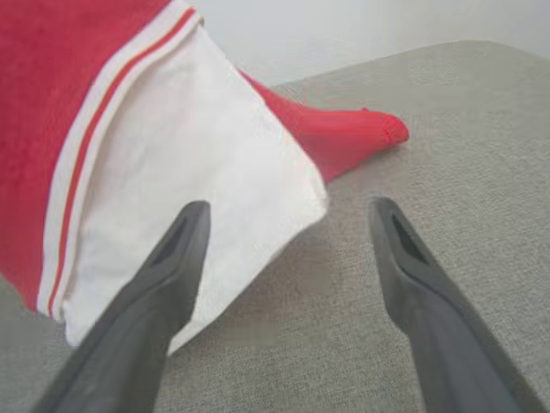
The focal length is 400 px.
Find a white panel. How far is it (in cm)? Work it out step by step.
Position in the image: (189, 145)
Edges: (58, 294), (272, 115)
Size in the image = sqrt((272 - 58)^2 + (294 - 115)^2) = 279 px
Real size: about 14.5 cm
Depth = focal length * real size / size in the image = 400 * 14.5 / 279 = 20.8 cm
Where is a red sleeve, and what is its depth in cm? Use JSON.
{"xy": [381, 125], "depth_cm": 28.6}
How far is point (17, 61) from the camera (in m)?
0.18
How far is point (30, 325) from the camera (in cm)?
22.7
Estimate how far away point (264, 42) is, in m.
0.64
